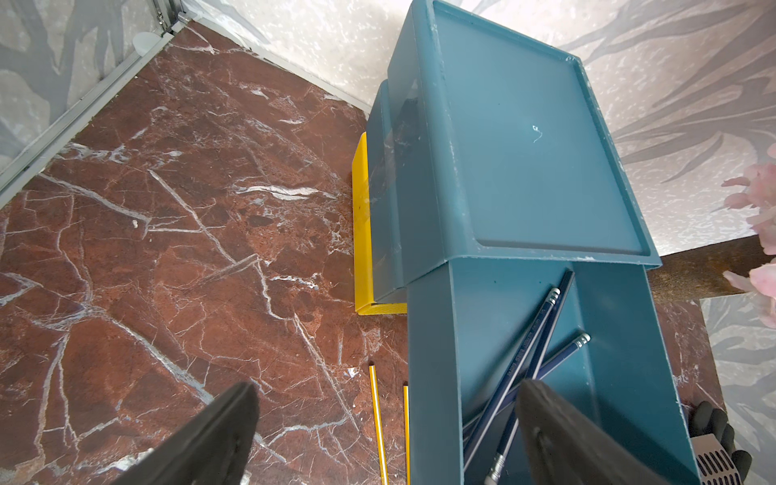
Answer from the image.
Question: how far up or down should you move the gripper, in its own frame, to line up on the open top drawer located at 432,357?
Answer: Down: 0.043 meters.

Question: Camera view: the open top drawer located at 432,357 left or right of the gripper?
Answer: Right.

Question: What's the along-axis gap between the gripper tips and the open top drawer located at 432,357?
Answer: About 0.053 meters.

